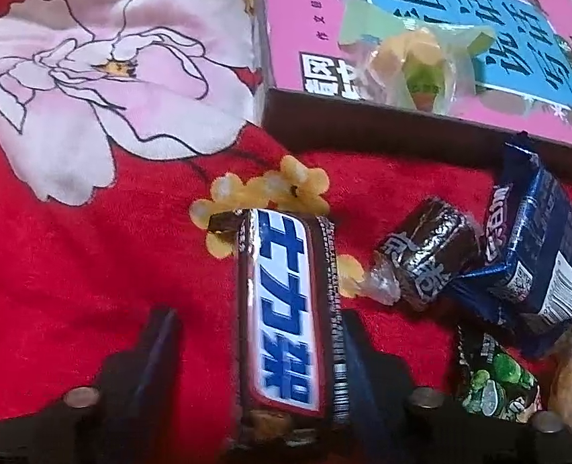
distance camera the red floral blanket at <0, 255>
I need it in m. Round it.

around 0.11 m

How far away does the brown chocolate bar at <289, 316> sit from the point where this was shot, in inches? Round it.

around 4 in

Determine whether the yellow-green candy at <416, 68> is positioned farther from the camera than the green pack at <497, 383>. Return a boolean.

true

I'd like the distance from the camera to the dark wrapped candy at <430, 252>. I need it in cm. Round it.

around 12 cm

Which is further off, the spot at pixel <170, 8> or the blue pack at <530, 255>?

the spot at pixel <170, 8>

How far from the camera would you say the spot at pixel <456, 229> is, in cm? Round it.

around 12 cm

